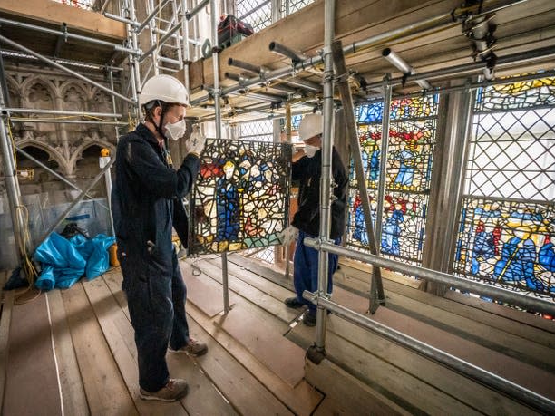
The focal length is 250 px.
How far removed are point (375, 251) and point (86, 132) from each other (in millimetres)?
6168

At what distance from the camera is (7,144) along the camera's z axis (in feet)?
10.1

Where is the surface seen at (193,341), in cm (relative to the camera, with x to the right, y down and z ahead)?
(-73, 116, 216)

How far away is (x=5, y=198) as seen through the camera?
441 cm

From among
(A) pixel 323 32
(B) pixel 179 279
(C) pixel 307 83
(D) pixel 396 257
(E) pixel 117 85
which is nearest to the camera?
(A) pixel 323 32

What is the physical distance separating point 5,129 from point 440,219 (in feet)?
17.9

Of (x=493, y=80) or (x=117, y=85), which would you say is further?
(x=117, y=85)

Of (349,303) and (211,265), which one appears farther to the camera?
(211,265)

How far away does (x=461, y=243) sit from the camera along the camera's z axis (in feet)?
9.55

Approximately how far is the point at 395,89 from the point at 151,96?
2272 mm

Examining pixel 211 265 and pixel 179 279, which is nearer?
pixel 179 279

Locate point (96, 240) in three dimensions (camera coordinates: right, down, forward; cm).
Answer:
(-279, 50, 378)

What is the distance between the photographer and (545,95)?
2.32m

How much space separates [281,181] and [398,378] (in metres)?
1.69

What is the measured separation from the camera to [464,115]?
103 inches

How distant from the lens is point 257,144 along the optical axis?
211 centimetres

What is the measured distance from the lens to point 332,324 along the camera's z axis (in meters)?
2.27

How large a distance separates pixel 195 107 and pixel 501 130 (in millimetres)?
3594

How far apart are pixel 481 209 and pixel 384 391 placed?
7.34 feet

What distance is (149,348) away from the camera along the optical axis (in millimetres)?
1588

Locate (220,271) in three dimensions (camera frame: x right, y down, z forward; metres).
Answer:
(-0.82, 0.92, 3.57)

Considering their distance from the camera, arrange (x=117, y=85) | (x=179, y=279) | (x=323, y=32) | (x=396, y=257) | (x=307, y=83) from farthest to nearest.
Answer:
(x=117, y=85) > (x=396, y=257) > (x=307, y=83) > (x=179, y=279) > (x=323, y=32)

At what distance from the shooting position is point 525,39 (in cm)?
147
